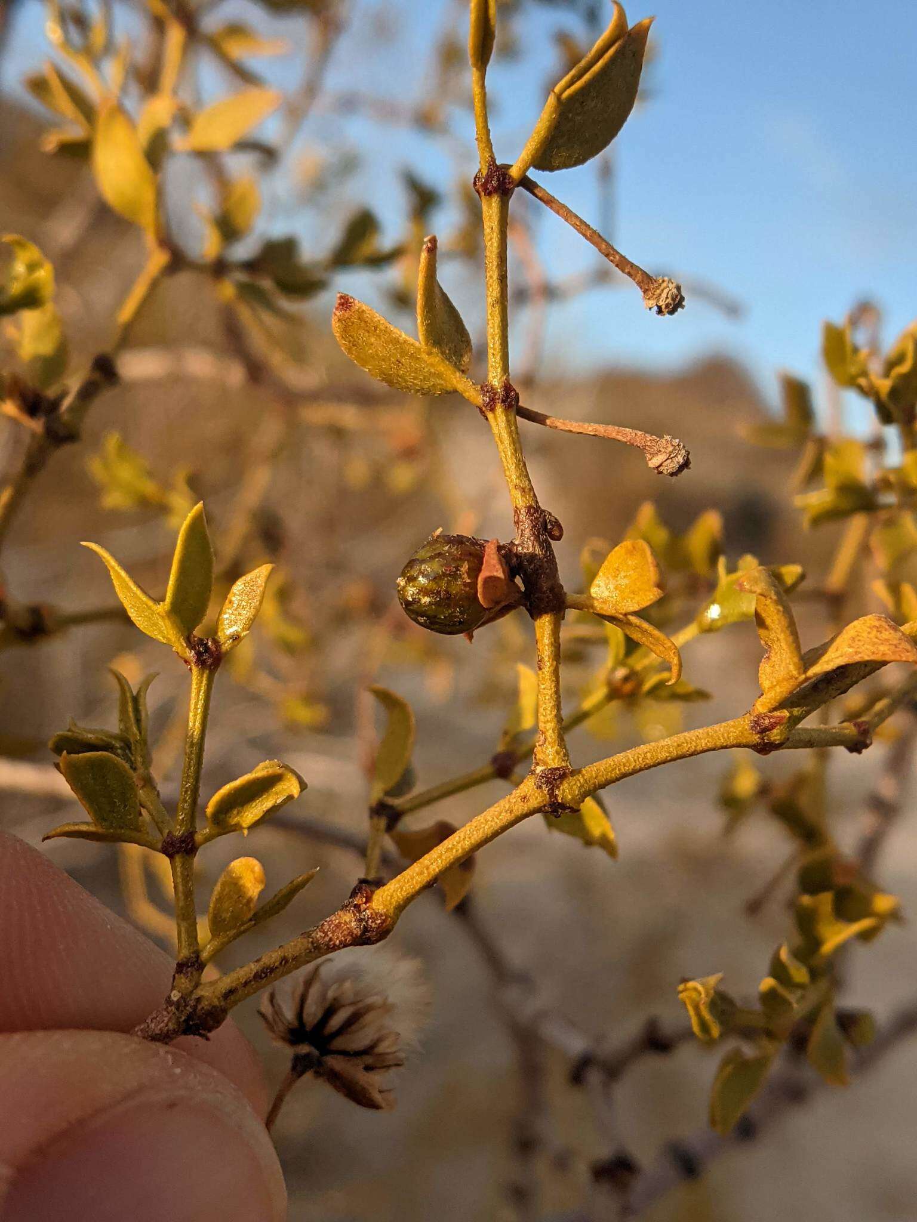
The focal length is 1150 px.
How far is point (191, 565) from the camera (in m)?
0.073
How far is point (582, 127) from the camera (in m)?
0.072
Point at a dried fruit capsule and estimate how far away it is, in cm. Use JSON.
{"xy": [444, 584], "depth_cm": 6.6}
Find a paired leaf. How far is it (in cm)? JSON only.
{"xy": [594, 96], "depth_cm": 7.1}
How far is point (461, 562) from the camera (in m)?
0.067
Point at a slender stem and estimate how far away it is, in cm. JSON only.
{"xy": [188, 820], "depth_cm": 7.3}
